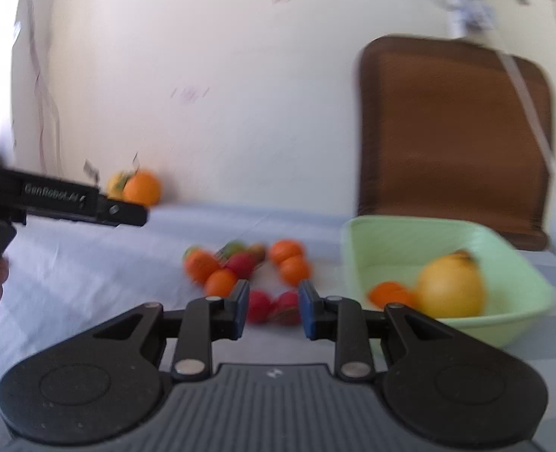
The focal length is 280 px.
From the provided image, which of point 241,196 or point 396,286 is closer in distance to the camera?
point 396,286

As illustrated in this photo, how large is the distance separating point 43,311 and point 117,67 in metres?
0.570

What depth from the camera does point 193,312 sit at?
83 mm

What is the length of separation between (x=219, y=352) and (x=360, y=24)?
48.4 cm

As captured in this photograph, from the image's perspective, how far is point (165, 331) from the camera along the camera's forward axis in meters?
0.083

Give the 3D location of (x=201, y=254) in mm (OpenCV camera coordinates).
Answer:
(-74, 27, 264)

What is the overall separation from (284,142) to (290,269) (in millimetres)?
282

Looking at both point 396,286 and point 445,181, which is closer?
point 396,286

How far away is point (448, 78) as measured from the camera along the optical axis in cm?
32.7

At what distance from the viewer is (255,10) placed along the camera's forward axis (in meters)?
0.391

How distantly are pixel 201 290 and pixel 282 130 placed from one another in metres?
0.316

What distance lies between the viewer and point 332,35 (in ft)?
1.238

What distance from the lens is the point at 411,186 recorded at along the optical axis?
42.0 centimetres

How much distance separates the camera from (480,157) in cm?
36.2

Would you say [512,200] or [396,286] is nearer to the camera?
[396,286]

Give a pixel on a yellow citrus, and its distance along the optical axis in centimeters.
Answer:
(451, 289), 17.2 centimeters

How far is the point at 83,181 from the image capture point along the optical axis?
68.3cm

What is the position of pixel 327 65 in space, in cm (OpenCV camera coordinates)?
(8.3, -26.0, 40.1)

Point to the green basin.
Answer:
(513,265)
